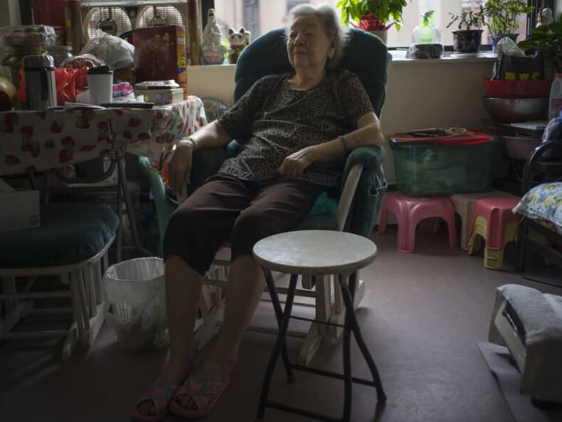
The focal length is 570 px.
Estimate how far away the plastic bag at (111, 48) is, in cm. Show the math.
Edge pixels: (87, 41), (134, 65)
Actual size across the view ≈ 23.0 cm
Apparent size = √((134 − 87)² + (65 − 41)²) = 53 px
Distance from the camera = focal length × actual size / apparent size = 570 × 23.0 / 53 = 247.4 cm
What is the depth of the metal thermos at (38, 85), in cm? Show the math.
Edge pixels: (37, 54), (42, 110)
Actual size across the view ≈ 18.8 cm
Apparent size = √((42 − 37)² + (110 − 54)²) = 56 px
Distance from the camera = focal length × actual size / apparent size = 570 × 18.8 / 56 = 191.4 cm
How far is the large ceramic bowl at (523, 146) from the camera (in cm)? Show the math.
Edge pixels: (502, 139), (539, 143)
Actual size across the view ≈ 19.9 cm
Apparent size = √((539 − 502)² + (143 − 139)²) = 37 px
Distance from the camera = focal length × actual size / apparent size = 570 × 19.9 / 37 = 306.6 cm
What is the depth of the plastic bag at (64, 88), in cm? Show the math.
Edge pixels: (18, 85), (86, 85)
Actual size across the view ≈ 26.2 cm
Apparent size = 86 − 18 = 68 px
Distance from the camera = focal length × actual size / apparent size = 570 × 26.2 / 68 = 219.6 cm
